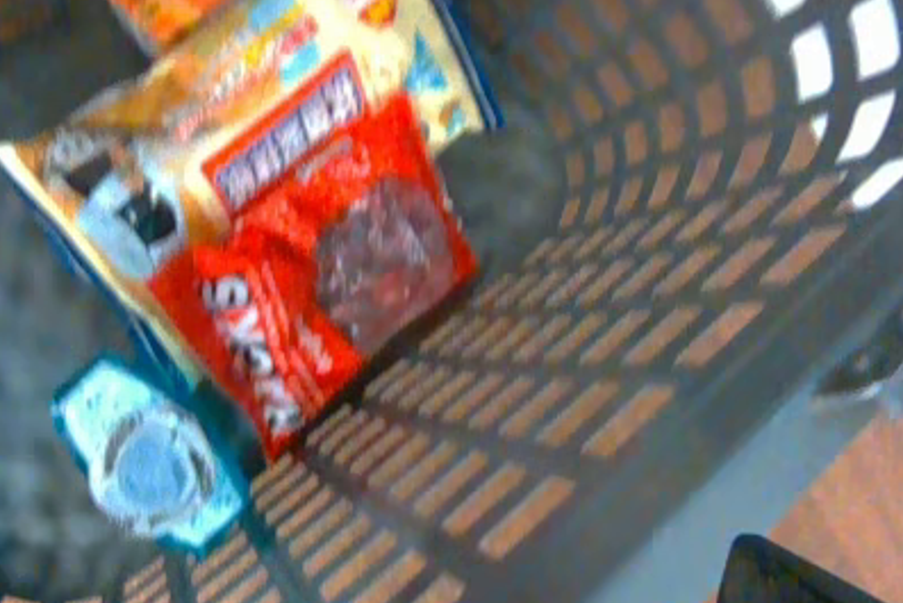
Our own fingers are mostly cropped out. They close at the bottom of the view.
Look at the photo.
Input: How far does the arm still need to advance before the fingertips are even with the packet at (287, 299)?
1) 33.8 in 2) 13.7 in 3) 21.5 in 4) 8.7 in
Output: 4)
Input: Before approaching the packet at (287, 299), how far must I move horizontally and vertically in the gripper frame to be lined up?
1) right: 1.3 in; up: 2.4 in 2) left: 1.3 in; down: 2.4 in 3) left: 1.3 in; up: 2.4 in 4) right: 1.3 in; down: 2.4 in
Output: 2)
